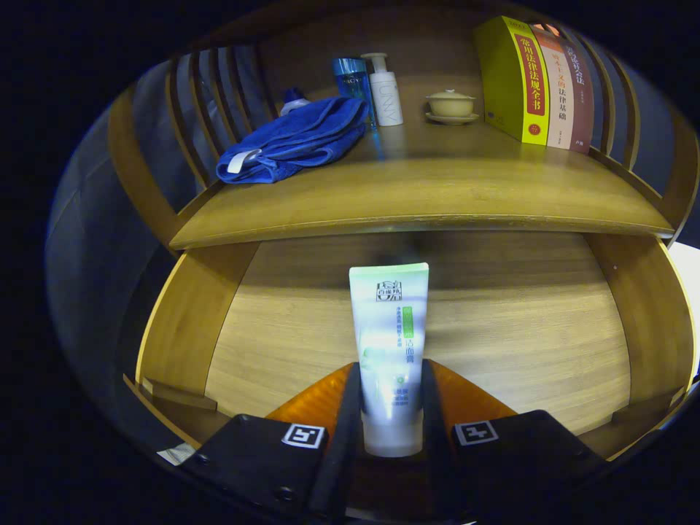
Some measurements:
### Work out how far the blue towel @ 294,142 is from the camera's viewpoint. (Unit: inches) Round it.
Approximately 9in.

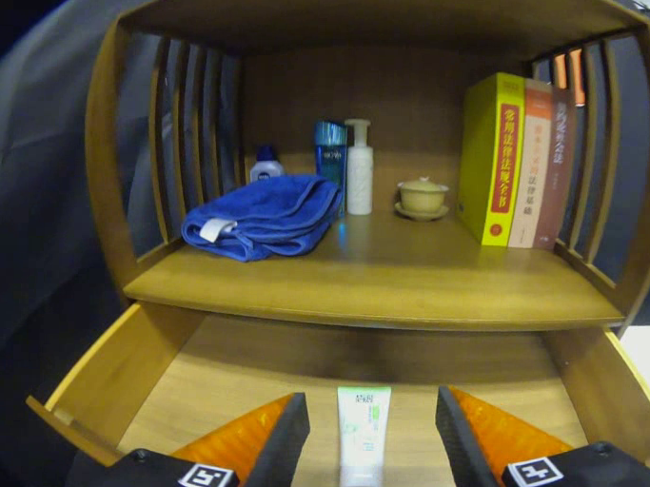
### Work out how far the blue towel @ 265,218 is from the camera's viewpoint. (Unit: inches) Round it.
Approximately 15in.

